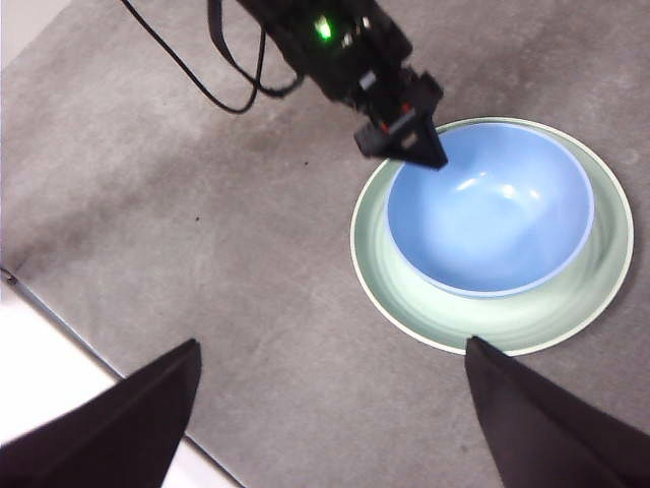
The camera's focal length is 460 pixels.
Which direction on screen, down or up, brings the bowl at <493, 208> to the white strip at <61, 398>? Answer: down
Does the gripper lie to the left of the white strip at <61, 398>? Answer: no
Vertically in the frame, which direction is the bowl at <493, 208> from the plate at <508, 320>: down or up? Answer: up
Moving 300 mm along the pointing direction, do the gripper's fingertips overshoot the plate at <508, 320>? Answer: yes
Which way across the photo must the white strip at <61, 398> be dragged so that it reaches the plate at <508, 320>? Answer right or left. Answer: right
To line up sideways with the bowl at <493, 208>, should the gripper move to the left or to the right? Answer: right
